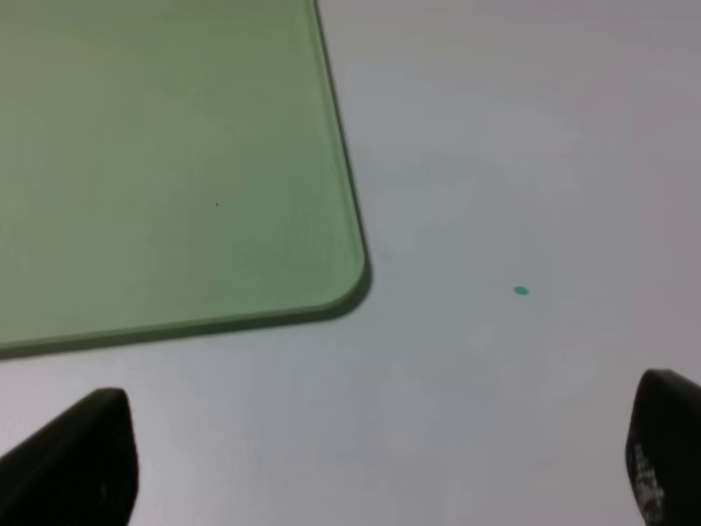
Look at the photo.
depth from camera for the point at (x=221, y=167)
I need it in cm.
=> 43.3 cm
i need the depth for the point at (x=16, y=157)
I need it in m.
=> 0.429 m
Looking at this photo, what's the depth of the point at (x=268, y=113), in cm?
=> 45.9 cm
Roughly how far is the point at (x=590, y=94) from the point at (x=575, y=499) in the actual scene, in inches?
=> 11.4 in
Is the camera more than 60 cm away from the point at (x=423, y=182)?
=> no
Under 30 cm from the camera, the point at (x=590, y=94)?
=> no
